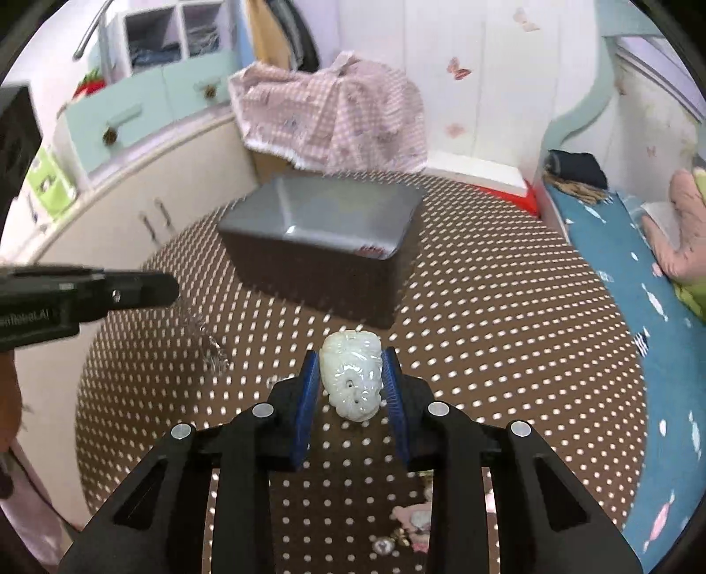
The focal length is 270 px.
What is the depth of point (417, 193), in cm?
21.1
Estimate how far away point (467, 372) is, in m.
0.171
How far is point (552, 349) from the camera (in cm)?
17.1
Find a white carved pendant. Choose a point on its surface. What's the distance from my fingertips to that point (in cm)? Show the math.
Where the fingertips would meet: pixel (350, 370), depth ≈ 12.9 cm
White carved pendant: pixel (352, 378), depth ≈ 12.2 cm
Ahead = object depth - fingertip depth = 12.2 - 12.9 = -0.7 cm
Right of the fingertips ≈ 0.1 cm
Down from the fingertips ≈ 0.2 cm
Distance = sqrt(ahead^2 + right^2 + down^2) = sqrt((-0.7)^2 + 0.1^2 + 0.2^2) = 0.7 cm
